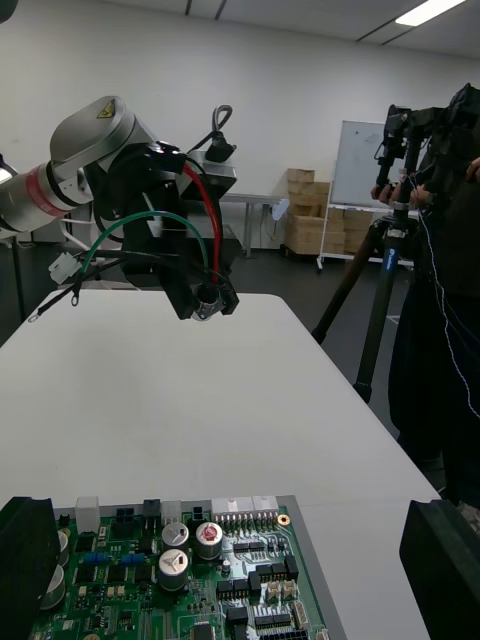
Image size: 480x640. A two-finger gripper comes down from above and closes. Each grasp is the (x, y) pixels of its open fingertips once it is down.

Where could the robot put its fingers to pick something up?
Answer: [[176, 519], [176, 611]]

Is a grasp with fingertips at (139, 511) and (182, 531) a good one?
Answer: No

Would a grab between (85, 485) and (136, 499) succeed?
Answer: No

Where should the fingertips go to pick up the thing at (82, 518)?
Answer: [[77, 544], [109, 504]]

